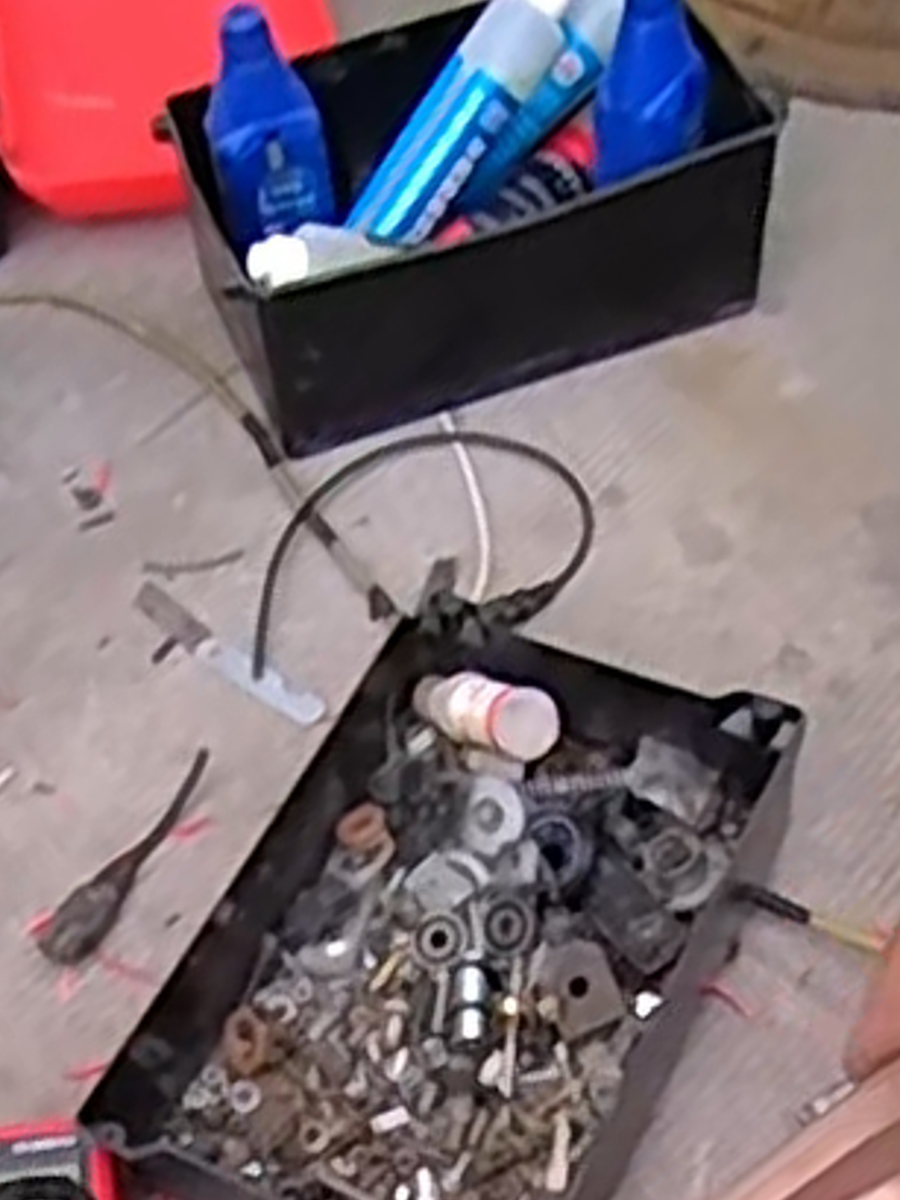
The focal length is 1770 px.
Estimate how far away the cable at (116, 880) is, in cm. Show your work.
Endpoints: (208, 765), (37, 950)
Physical size ≈ 13.2 cm
Apparent size = √((208 - 37)² + (950 - 765)²) = 252 px
Depth = focal length · physical size / apparent size = 1770 · 13.2 / 252 = 92.7 cm
